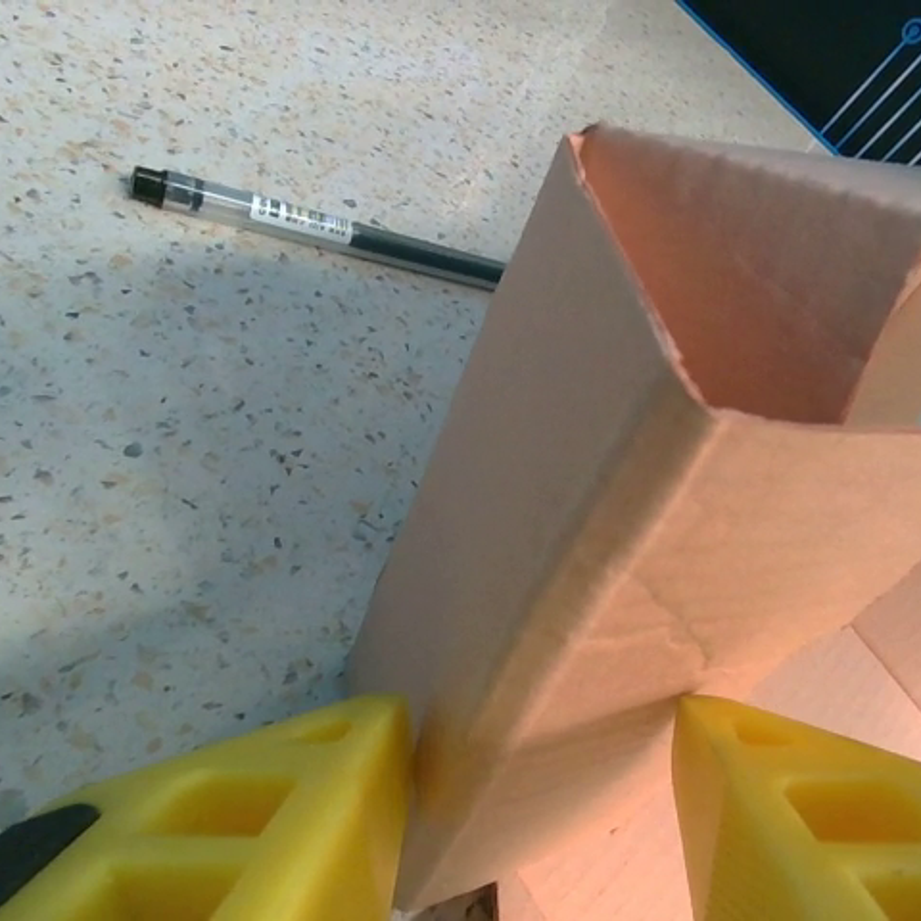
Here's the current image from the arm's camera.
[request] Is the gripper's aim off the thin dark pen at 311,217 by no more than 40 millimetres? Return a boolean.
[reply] false
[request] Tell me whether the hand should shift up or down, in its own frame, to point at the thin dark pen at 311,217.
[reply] up
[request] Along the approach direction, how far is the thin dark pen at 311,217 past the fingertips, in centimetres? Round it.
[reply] 13 centimetres
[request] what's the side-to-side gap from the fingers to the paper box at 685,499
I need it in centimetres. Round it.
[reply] right: 1 centimetre
